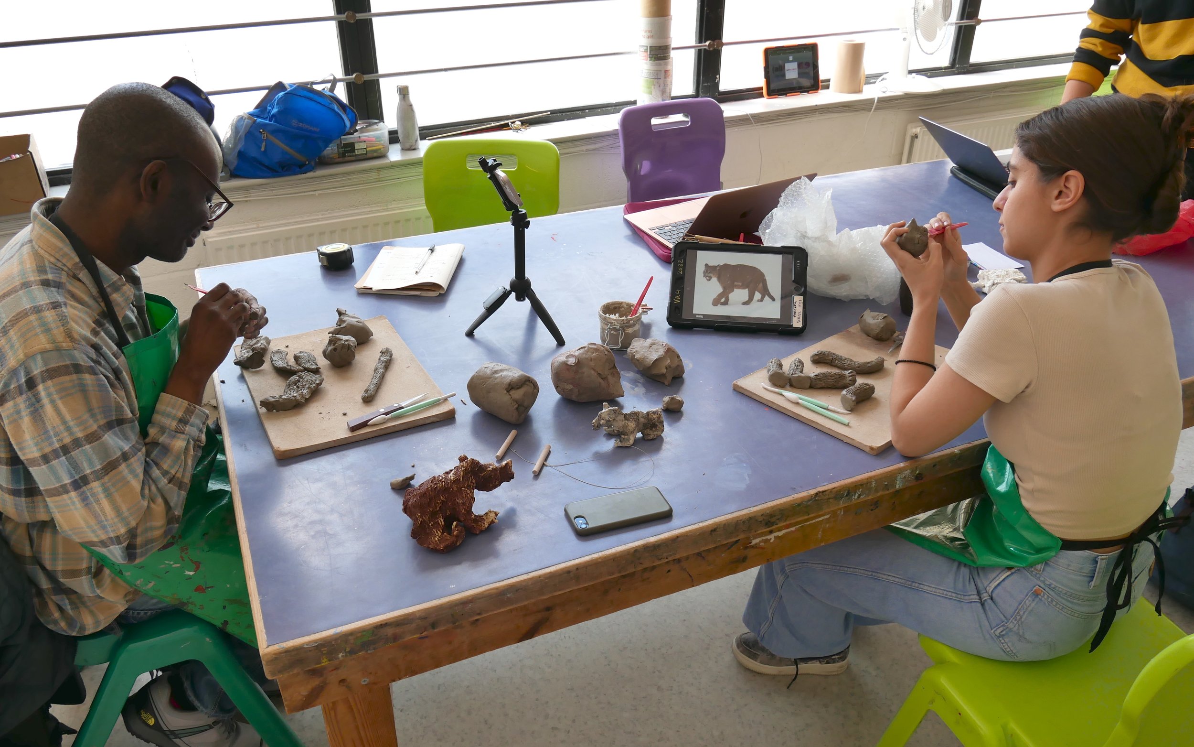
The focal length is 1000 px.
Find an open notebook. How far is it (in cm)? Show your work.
Location: (406, 265)
Edges: (357, 281), (463, 252)
Apparent span = sqrt((463 - 357)^2 + (281 - 252)^2) = 110 px
Actual span ≈ 21.8 cm
Distance from the camera = focal length * actual span / apparent span = 1000 * 21.8 / 110 = 198.2 cm
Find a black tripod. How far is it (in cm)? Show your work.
Location: (519, 256)
Edges: (498, 160), (558, 344)
Apparent span = sqrt((558 - 498)^2 + (344 - 160)^2) = 194 px
Actual span ≈ 33.7 cm
Distance from the camera = focal length * actual span / apparent span = 1000 * 33.7 / 194 = 173.7 cm
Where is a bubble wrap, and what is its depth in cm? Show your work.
Location: (831, 247)
Edges: (780, 202), (894, 300)
Apparent span = sqrt((894 - 780)^2 + (300 - 202)^2) = 150 px
Actual span ≈ 28.6 cm
Distance from the camera = focal length * actual span / apparent span = 1000 * 28.6 / 150 = 190.7 cm
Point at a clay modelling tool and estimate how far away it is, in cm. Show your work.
Location: (410, 410)
Edges: (369, 423), (455, 394)
Apparent span = sqrt((455 - 369)^2 + (423 - 394)^2) = 91 px
Actual span ≈ 13.8 cm
Distance from the camera = focal length * actual span / apparent span = 1000 * 13.8 / 91 = 151.6 cm
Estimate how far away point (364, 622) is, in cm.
120.8
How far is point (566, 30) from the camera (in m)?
3.441
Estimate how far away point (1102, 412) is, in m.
1.373
